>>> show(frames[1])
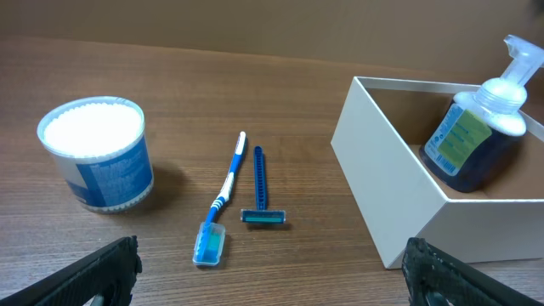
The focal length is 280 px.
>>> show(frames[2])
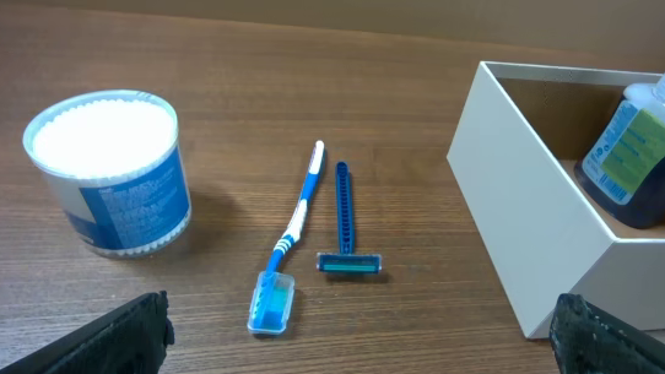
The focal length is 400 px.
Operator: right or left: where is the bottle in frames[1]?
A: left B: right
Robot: B
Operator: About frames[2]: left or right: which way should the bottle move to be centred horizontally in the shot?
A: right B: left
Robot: B
